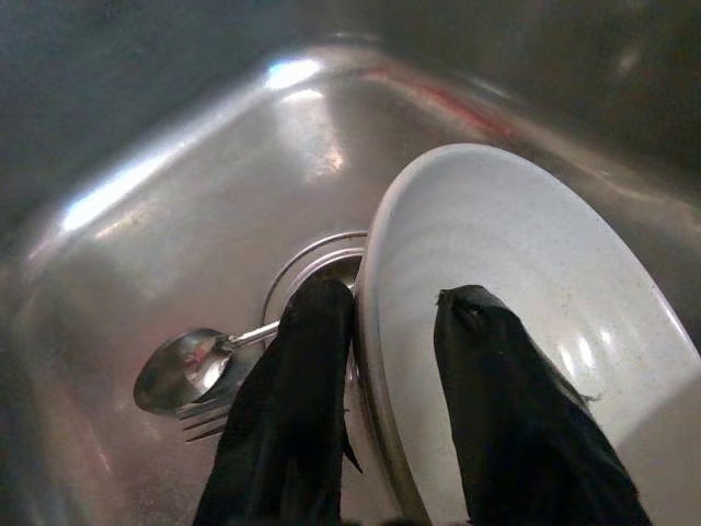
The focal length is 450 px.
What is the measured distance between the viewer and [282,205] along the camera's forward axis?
26.8 cm

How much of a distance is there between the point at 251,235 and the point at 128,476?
13.5cm

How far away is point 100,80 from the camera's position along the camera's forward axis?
239mm

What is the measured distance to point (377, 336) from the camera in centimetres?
8.7

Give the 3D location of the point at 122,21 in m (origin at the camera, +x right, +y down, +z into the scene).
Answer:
(-0.123, -0.130, 0.231)

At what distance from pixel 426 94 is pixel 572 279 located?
0.166 m

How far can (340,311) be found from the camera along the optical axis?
0.083 metres

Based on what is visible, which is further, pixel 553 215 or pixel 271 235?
pixel 271 235

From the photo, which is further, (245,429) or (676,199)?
(676,199)

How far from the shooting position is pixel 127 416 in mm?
219

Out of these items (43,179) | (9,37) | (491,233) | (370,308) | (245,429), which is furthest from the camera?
(43,179)

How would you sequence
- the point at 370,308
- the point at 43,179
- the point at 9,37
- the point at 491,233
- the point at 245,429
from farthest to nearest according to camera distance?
the point at 43,179 → the point at 9,37 → the point at 491,233 → the point at 370,308 → the point at 245,429

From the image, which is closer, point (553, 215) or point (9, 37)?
point (553, 215)

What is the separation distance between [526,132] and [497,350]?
223 millimetres

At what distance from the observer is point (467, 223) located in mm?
162

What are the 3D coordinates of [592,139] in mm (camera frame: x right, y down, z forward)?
(128, -69, 238)

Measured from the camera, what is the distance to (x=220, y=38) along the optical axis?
10.63 inches

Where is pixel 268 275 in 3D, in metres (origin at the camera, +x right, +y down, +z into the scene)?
(-0.048, 0.005, 0.248)

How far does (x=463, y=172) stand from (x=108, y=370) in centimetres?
20.3

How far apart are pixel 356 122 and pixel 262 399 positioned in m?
0.255

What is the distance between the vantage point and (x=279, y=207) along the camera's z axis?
26.7 cm

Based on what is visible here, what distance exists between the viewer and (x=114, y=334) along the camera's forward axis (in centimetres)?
23.8

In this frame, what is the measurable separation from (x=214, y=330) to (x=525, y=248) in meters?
0.160
